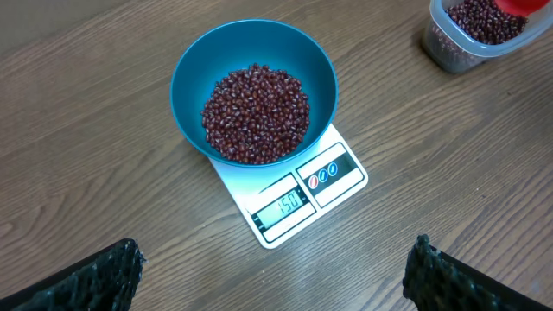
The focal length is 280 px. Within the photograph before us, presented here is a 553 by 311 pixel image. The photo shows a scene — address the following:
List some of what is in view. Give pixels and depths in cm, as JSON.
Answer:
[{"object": "scale", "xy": [333, 174], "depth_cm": 34.0}]

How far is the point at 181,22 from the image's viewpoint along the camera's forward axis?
0.435 m

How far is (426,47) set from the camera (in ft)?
1.339

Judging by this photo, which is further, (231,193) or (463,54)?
(463,54)

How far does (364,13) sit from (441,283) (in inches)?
18.12

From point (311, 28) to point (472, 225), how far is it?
0.350 m

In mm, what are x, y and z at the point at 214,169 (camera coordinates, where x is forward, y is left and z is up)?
(359, 81, -17)

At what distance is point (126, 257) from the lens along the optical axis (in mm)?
88

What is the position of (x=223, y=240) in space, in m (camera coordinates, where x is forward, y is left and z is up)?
(0.331, 0.065, -0.099)

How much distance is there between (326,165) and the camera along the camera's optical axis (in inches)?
13.45

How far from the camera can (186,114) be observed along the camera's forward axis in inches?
11.65

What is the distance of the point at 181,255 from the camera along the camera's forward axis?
32.5 centimetres

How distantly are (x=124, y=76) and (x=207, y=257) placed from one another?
0.282 metres

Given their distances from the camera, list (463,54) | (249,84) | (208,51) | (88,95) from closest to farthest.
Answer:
1. (208,51)
2. (249,84)
3. (463,54)
4. (88,95)

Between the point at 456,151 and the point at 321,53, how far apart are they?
0.229m

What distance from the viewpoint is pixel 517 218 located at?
1.130 feet

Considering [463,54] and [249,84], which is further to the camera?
[463,54]

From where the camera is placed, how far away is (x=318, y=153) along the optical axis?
0.344 m
